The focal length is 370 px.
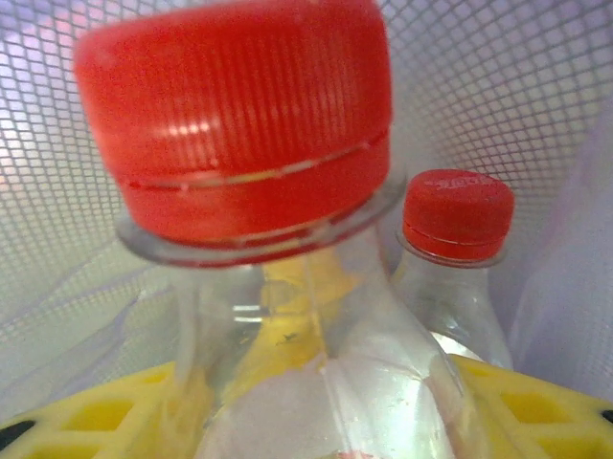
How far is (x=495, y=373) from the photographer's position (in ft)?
0.254

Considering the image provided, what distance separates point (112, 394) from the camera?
2.88 inches

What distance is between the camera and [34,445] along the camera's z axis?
59mm

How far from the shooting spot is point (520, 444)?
5.5cm

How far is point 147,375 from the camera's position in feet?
0.270
